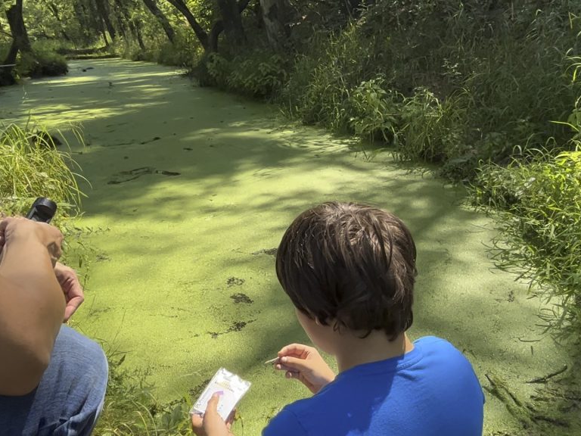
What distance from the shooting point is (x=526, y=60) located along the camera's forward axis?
3.25 metres

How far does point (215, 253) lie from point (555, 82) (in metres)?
1.96

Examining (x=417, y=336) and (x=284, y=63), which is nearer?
(x=417, y=336)

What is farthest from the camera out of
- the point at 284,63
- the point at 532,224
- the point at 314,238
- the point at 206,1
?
the point at 206,1

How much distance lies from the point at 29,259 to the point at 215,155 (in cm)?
302

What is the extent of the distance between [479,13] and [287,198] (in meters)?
2.23

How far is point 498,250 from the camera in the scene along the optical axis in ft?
7.44

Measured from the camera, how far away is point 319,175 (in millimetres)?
3315

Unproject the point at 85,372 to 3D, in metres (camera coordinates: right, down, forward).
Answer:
(-0.33, 0.25, 0.91)

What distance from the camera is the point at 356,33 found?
483 centimetres

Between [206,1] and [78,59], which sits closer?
[206,1]

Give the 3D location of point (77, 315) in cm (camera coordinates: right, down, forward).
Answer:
(-72, 33, 192)

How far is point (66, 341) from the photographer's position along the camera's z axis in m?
0.94

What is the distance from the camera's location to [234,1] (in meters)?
7.07

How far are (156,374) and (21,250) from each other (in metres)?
0.89

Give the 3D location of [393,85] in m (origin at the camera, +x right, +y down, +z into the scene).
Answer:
(0.77, -0.98, 4.21)

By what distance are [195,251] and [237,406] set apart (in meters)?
0.98

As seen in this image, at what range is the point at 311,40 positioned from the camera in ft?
18.1

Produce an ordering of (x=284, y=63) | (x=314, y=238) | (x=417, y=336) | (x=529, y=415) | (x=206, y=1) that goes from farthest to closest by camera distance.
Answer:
(x=206, y=1) → (x=284, y=63) → (x=417, y=336) → (x=529, y=415) → (x=314, y=238)

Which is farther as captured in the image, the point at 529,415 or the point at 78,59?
the point at 78,59

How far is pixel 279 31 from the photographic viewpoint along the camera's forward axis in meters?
6.14

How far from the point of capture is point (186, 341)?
5.77 feet

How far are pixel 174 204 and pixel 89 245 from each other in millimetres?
565
